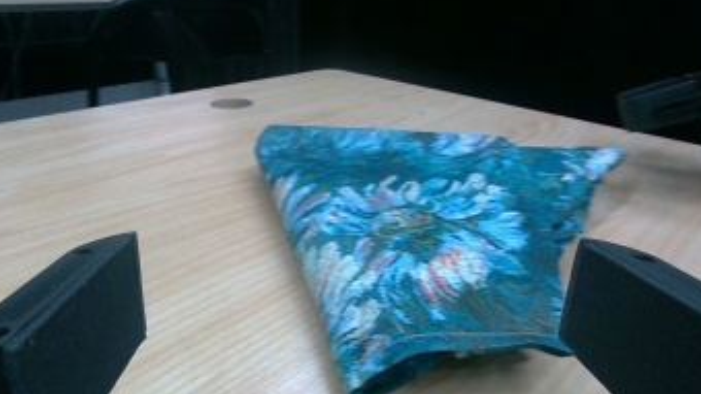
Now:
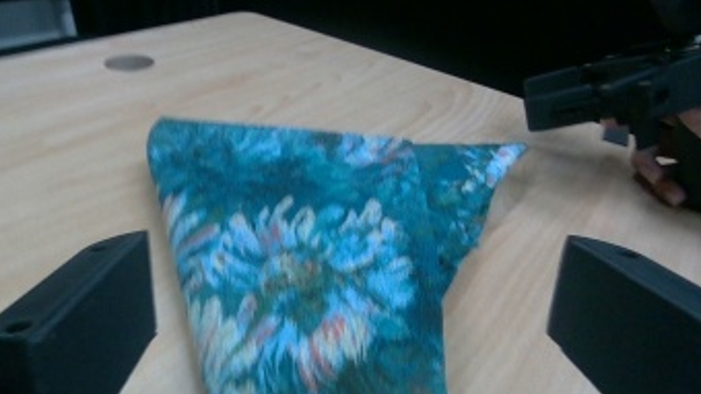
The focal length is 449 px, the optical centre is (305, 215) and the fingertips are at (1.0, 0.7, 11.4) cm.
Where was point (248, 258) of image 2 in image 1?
[360, 214]
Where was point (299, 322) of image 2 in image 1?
[416, 254]
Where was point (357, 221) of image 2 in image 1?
[462, 188]
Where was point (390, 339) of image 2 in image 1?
[507, 273]
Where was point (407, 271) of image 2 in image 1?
[518, 220]
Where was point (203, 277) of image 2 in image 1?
[318, 228]
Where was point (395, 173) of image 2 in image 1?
[495, 155]
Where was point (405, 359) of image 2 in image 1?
[523, 293]
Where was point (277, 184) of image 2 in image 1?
[380, 167]
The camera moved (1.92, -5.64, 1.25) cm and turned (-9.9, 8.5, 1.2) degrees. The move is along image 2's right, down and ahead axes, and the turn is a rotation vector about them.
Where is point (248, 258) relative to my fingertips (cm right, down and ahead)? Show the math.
Same point in image 1: (360, 214)
Lens distortion: small
Without the rotation = (360, 214) rotated by (9.9, -8.5, -1.2) degrees = (292, 135)
Parallax in y = 135 − 258 = -123 px
Pixels from centre = 135 − 215 = -80 px
Depth = (focal length × move down − pixels from centre × move ahead) / parallax = (449 × (-5.64) − (-80) × 1.25) / (-123) = (-2532.36 − (-100)) / (-123) = -2432.36 / (-123) = 19.8 cm
Right of the camera = (x − centre x) × depth / focal length = (248 − 305) × 19.8 / 449 = -2.5 cm
Down from the camera = (y − centre y) × depth / focal length = (258 − 215) × 19.8 / 449 = 1.9 cm
Offset = (right, down, depth) − fingertips = (-2.5, 1.9, 19.8) − (1.0, 0.7, 11.4) = (-3.5, 1.2, 8.4) cm
Between the fingers? no
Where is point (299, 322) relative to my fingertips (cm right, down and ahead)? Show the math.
Same point in image 1: (416, 254)
Lens distortion: small
Without the rotation = (416, 254) rotated by (9.9, -8.5, -1.2) degrees = (347, 174)
Parallax in y = 174 − 322 = -148 px
Pixels from centre = 174 − 215 = -41 px
Depth = (focal length × move down − pixels from centre × move ahead) / parallax = (449 × (-5.64) − (-41) × 1.25) / (-148) = (-2532.36 − (-51.25)) / (-148) = -2481.11 / (-148) = 16.8 cm
Right of the camera = (x − centre x) × depth / focal length = (299 − 305) × 16.8 / 449 = -0.2 cm
Down from the camera = (y − centre y) × depth / focal length = (322 − 215) × 16.8 / 449 = 4.0 cm
Offset = (right, down, depth) − fingertips = (-0.2, 4.0, 16.8) − (1.0, 0.7, 11.4) = (-1.2, 3.3, 5.4) cm
Between the fingers? no
